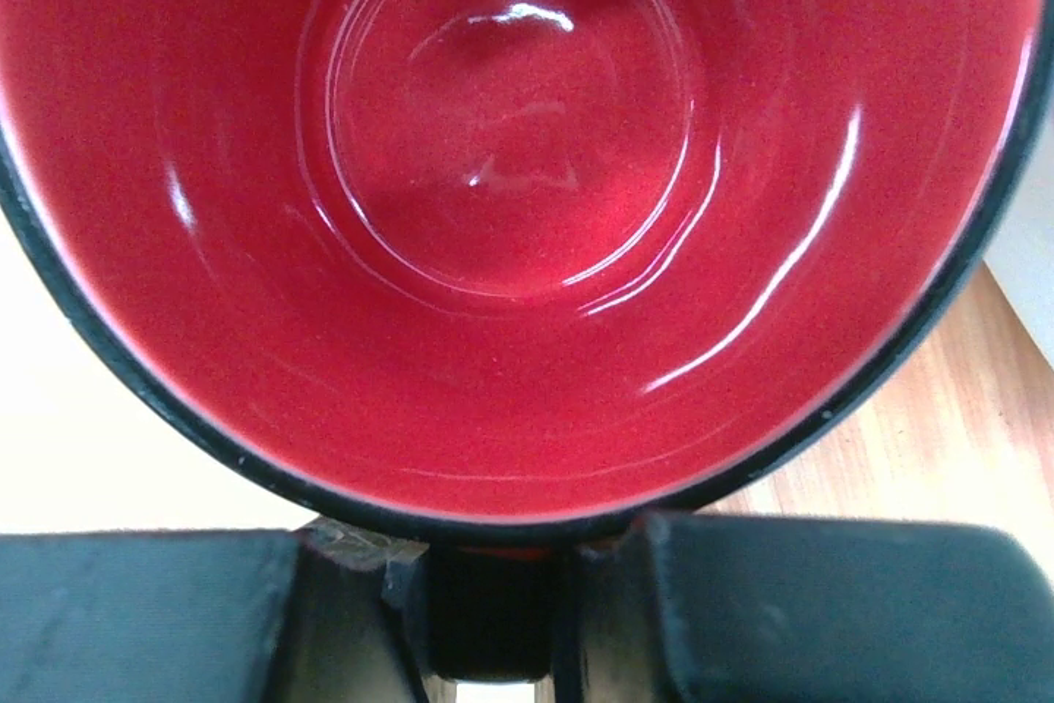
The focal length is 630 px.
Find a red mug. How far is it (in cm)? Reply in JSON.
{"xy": [501, 257], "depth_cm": 13.4}
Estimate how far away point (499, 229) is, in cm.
13.4
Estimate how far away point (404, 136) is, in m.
0.132
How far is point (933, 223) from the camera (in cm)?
7.5
